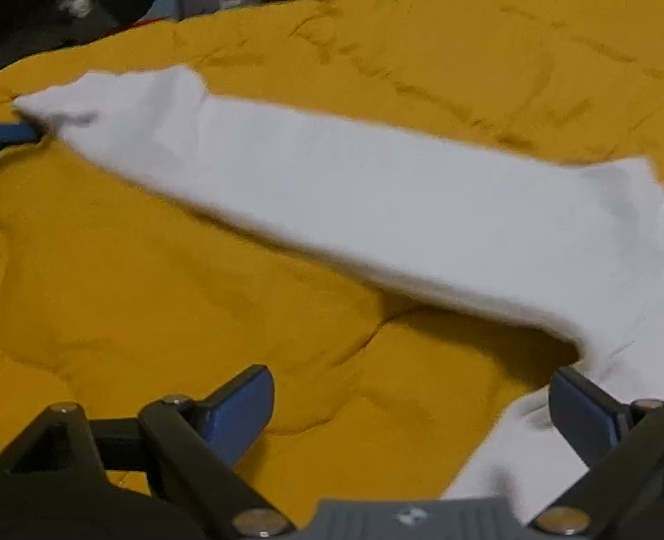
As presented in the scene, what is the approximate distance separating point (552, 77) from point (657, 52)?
0.274m

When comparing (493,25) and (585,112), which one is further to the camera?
(493,25)

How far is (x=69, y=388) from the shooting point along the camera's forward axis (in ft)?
0.592

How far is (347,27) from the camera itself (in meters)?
0.519

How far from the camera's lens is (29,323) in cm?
19.8

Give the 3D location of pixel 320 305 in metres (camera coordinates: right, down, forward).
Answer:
(-0.005, 0.016, 0.226)

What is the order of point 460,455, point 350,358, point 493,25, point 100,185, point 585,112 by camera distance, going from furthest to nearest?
point 493,25, point 585,112, point 100,185, point 350,358, point 460,455

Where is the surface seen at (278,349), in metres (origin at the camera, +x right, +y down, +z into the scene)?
(-0.022, 0.032, 0.207)

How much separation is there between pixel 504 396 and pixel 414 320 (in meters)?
0.053

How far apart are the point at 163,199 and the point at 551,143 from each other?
274 mm

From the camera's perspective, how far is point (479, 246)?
0.808 ft

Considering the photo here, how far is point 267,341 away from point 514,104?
0.310 meters

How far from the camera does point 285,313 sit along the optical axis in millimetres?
221

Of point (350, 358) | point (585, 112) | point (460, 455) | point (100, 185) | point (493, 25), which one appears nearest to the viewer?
point (460, 455)

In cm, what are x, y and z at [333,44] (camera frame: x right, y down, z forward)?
(-0.5, -22.3, 48.2)

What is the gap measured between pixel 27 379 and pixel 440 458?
0.538ft

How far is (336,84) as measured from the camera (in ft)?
1.350

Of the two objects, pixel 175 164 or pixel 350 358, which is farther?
pixel 175 164

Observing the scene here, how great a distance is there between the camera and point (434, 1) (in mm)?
603

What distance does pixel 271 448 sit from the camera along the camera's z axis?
0.587 ft

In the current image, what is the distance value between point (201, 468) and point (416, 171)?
25.5 centimetres

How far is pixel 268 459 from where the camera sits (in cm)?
17.6

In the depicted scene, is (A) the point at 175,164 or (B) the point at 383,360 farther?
(A) the point at 175,164
